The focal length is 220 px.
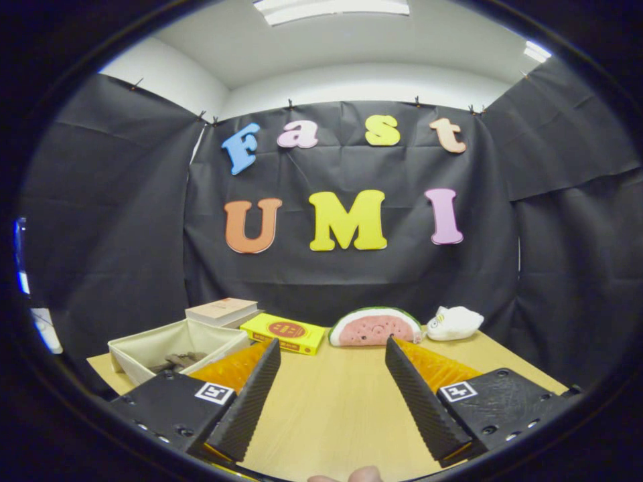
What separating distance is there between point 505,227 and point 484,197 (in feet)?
0.70

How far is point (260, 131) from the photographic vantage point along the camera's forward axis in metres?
1.11

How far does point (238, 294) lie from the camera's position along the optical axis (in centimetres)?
104.1

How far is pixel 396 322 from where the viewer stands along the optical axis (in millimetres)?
607

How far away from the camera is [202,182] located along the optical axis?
110.5 cm

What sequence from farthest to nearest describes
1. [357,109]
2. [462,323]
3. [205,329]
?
1. [357,109]
2. [462,323]
3. [205,329]

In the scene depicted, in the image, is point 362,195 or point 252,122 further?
point 252,122

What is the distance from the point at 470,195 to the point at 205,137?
5.401 ft

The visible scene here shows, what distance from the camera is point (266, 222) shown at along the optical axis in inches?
42.19

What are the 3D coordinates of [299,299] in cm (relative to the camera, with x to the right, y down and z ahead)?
(-10.7, 31.8, 99.2)

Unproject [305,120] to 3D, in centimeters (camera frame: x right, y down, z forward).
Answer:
(-11.3, -81.6, 108.0)

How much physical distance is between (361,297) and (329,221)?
0.43 meters

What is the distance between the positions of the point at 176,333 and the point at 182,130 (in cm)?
127.8

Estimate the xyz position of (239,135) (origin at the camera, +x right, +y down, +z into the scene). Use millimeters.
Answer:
(-532, -759, 1134)

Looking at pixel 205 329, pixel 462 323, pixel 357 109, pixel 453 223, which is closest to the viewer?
pixel 205 329

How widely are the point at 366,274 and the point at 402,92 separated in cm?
132.6

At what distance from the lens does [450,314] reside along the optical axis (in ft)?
1.93

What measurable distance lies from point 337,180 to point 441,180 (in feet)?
1.73

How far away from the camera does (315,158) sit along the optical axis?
3.428 feet

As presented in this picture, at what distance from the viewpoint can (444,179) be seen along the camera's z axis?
91.8 centimetres

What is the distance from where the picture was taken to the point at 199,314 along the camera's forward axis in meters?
0.62

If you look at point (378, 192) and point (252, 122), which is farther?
point (252, 122)

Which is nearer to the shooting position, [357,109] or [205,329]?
[205,329]
